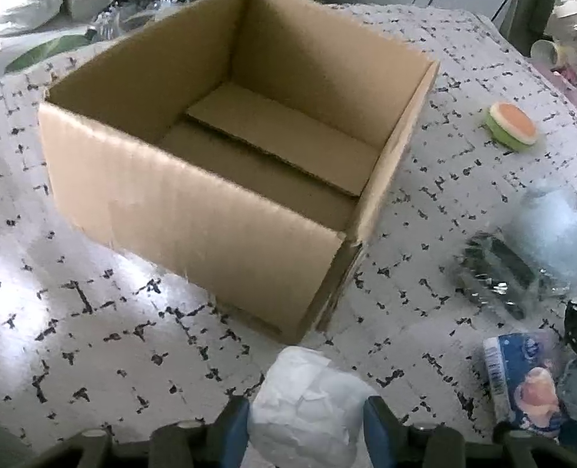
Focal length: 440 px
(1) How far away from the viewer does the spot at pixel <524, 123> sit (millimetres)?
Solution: Around 406 mm
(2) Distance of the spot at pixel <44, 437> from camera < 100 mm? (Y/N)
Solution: N
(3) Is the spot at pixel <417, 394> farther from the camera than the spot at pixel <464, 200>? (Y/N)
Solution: N
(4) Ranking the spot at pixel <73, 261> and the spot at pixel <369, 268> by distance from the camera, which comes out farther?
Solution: The spot at pixel <369, 268>
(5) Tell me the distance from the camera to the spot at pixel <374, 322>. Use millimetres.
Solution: Around 248 mm
